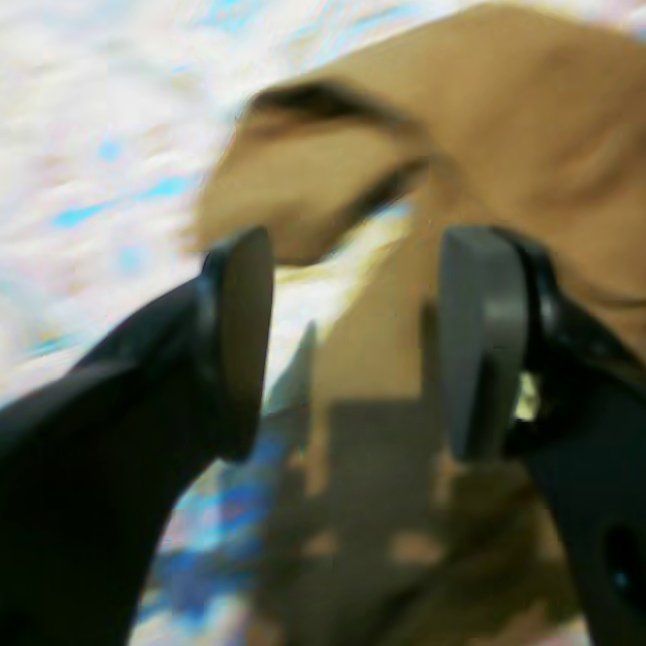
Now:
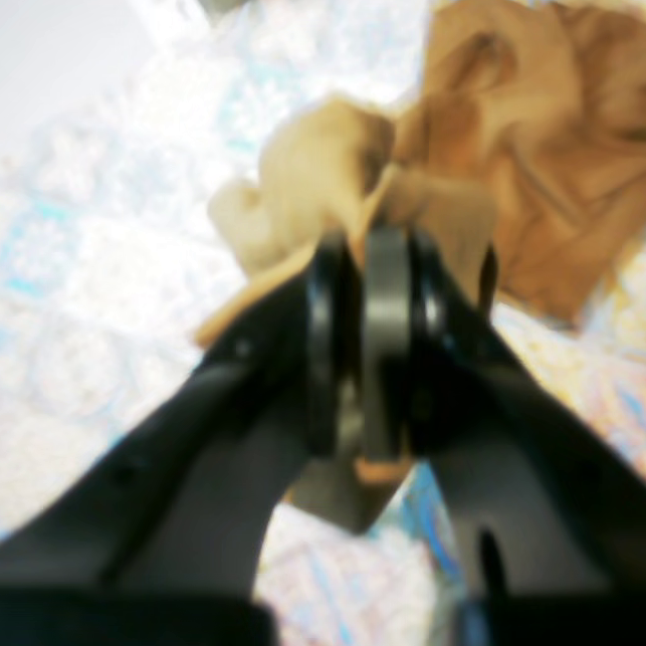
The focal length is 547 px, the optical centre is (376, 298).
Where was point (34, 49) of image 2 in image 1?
out of view
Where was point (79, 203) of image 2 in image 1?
out of view
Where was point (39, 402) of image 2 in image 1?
out of view
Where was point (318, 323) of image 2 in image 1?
moved
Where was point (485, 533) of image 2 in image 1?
on the gripper
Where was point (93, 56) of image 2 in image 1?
out of view
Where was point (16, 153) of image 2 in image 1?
out of view
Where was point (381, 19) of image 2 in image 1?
out of view
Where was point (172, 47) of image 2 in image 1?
out of view
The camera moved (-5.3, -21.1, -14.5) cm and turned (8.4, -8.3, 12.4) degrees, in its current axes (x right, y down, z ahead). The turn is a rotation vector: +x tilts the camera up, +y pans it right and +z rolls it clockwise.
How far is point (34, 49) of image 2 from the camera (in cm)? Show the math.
In image 1: out of view, so can't triangulate
Depth by eye ~ 59.3 cm
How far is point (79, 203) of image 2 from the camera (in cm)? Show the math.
In image 1: out of view, so can't triangulate
Depth by eye ~ 52.4 cm
